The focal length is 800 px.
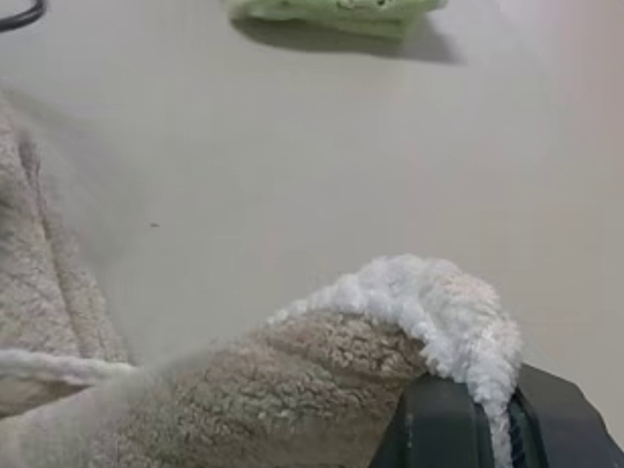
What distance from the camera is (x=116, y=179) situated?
0.430 metres

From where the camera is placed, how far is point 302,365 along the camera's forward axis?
0.112m

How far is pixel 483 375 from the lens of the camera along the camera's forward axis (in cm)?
8.3

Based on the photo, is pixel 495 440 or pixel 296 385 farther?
pixel 296 385

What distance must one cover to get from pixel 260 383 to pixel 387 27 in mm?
521

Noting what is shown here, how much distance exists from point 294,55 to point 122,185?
0.628 feet

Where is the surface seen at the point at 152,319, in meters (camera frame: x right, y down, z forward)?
(-0.072, 0.040, 0.374)

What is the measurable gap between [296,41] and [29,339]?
31.7 cm

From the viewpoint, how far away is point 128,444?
0.156m

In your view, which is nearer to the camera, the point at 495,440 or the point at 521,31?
the point at 495,440

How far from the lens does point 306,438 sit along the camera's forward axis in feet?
0.374

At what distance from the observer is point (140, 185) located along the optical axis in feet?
1.418

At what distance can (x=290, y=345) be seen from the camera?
0.115 m

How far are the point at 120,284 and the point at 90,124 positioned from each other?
11.4 cm

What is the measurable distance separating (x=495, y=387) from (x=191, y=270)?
0.331 m

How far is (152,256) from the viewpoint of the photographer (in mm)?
401

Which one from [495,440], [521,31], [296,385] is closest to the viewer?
[495,440]

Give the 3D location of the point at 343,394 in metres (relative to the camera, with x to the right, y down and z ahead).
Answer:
(0.004, 0.022, 0.107)

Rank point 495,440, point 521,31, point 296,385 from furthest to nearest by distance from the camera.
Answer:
1. point 521,31
2. point 296,385
3. point 495,440

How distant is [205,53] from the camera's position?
540 mm

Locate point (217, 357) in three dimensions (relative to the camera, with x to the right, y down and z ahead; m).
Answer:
(-0.015, 0.020, 0.132)

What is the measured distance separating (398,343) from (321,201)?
14.64 inches

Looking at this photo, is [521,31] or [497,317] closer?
[497,317]
